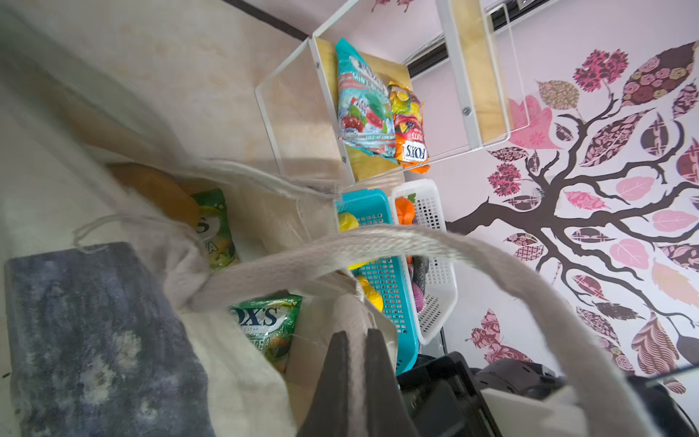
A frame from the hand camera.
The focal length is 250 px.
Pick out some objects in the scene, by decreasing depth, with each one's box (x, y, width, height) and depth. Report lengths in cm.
white plastic basket: [391, 179, 67, 166], 76.1 cm
orange vegetable: [395, 197, 20, 28], 64.7 cm
purple vegetable: [412, 283, 12, 30], 64.4 cm
blue plastic basket: [337, 189, 82, 186], 54.7 cm
light blue candy bag: [336, 39, 60, 123], 34.9 cm

